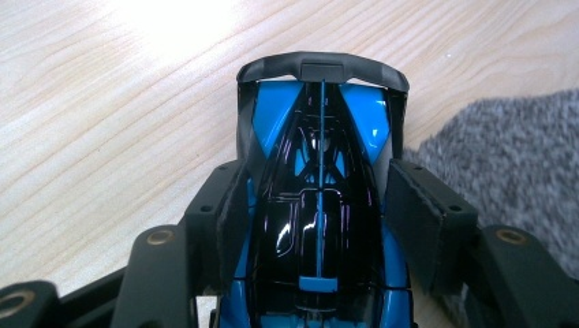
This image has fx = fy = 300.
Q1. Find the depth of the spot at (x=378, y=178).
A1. 0.095 metres

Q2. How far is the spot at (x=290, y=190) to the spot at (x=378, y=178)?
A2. 0.030 metres

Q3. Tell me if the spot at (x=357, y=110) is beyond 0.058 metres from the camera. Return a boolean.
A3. true

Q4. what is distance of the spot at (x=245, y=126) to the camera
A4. 0.101 metres

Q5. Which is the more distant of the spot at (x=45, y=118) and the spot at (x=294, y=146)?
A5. the spot at (x=45, y=118)

